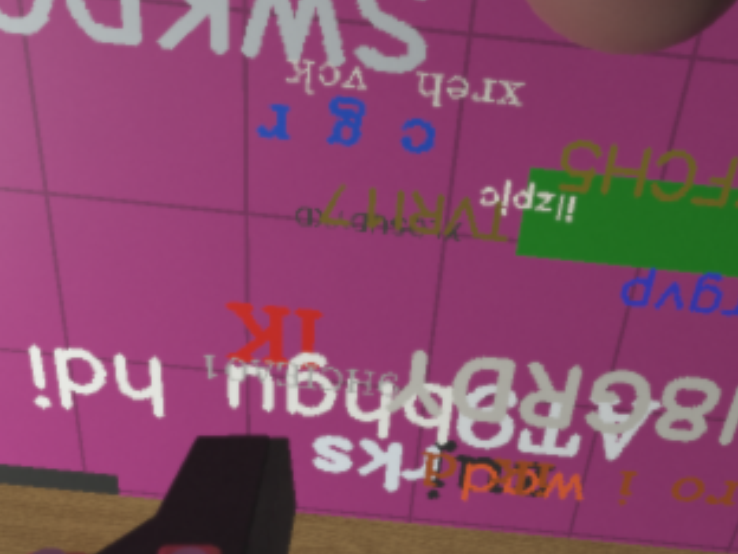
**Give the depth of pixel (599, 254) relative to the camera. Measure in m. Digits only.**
0.199

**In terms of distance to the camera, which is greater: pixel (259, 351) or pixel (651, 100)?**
pixel (259, 351)

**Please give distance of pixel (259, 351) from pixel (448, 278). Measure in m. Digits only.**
0.048

